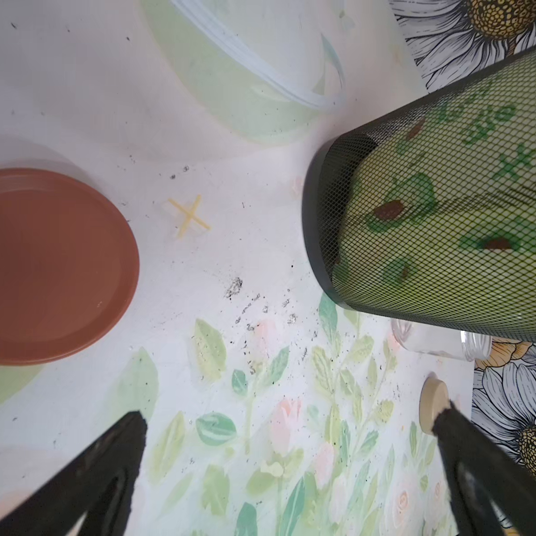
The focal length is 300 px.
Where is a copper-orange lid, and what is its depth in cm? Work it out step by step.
Location: (18, 267)
Edge pixels: (17, 168), (17, 365)
Size in pixels = 365 - 168 = 197 px
Real size ≈ 7.7 cm
Distance = focal length · real size / size in pixels = 300 · 7.7 / 197 = 11.7 cm
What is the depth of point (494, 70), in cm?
20.3
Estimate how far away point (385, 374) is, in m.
0.396
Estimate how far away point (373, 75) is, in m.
0.402
